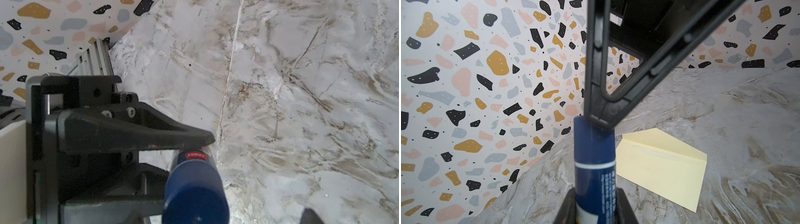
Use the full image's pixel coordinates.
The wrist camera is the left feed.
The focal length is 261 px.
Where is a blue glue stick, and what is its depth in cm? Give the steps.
Location: (195, 207)
Opposite edges: (163, 202), (227, 202)
Apparent size = 227 − 163 = 64 px
Actual size ≈ 2.5 cm
Distance from the camera = focal length × actual size ÷ apparent size = 261 × 2.5 ÷ 64 = 10.2 cm
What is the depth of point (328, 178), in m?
0.327
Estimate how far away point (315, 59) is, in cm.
38.9
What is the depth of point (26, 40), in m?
0.633
